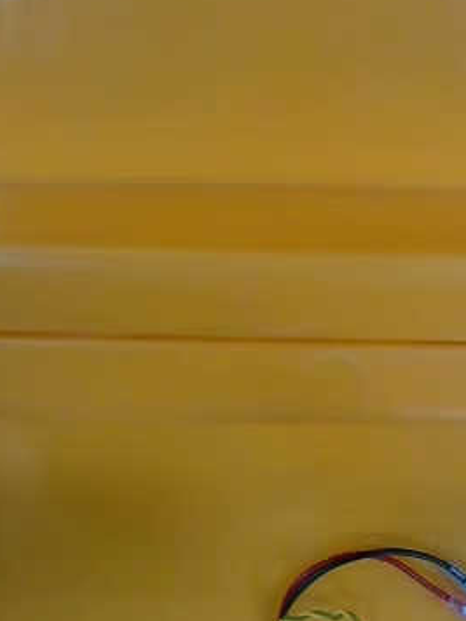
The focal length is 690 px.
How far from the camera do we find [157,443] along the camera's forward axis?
19.3 centimetres

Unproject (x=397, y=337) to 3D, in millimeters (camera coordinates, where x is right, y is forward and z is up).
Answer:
(27, 113, -5)

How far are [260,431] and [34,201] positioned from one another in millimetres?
84

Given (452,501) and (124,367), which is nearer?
(124,367)

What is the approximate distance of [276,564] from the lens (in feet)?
0.65

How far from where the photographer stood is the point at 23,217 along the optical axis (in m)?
0.14

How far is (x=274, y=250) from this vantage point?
0.11 meters

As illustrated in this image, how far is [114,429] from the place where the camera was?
0.632 ft

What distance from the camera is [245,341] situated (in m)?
0.12

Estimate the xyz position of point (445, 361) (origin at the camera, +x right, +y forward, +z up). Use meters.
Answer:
(0.036, 0.113, -0.009)

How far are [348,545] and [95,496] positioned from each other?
74 mm

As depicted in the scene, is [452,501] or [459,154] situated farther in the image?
[452,501]

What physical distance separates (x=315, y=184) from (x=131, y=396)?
0.08 m

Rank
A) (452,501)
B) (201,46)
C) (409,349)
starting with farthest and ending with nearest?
(452,501) > (201,46) > (409,349)

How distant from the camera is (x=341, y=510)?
19.3 cm

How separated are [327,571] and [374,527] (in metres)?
0.02

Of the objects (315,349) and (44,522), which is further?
(44,522)

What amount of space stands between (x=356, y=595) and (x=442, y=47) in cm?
15.3

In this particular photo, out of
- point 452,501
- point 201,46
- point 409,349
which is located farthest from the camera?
point 452,501

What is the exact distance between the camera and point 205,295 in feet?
0.37

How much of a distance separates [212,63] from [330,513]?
0.408 ft

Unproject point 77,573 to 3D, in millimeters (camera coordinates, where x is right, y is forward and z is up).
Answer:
(-46, 205, -78)

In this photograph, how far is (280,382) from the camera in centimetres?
11.6
